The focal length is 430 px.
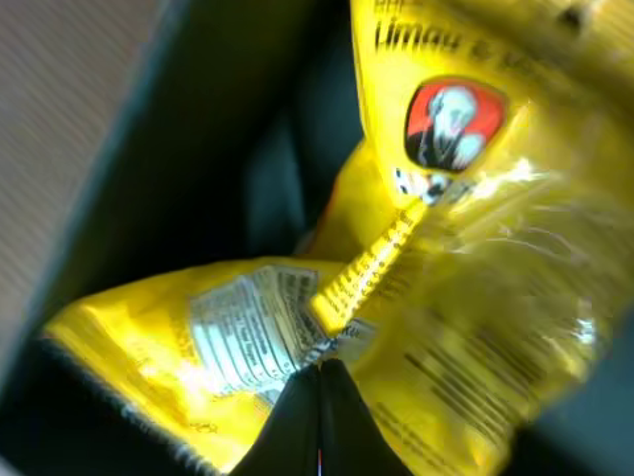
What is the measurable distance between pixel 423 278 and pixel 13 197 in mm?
170

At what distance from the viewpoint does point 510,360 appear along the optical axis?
0.388 feet

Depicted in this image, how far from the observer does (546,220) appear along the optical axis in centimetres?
10.6

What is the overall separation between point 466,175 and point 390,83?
0.03m

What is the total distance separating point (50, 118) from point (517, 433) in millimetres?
205

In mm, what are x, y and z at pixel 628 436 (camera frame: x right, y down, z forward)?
(104, 66, 143)

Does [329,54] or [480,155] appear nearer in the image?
[480,155]

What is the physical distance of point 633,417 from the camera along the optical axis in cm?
14.0

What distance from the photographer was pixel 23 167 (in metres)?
0.17

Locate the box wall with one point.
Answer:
(112,213)

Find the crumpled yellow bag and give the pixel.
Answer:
[489, 266]

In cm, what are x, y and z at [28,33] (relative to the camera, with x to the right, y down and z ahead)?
(-10.3, -7.3, 15.0)

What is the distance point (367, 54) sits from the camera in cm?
10.0

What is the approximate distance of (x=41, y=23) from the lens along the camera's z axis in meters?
0.15

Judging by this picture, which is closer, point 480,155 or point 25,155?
point 480,155

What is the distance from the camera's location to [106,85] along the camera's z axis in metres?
0.15

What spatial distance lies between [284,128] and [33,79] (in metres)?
0.10

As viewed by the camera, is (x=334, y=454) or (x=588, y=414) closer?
(x=334, y=454)

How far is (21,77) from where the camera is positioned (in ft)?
0.51
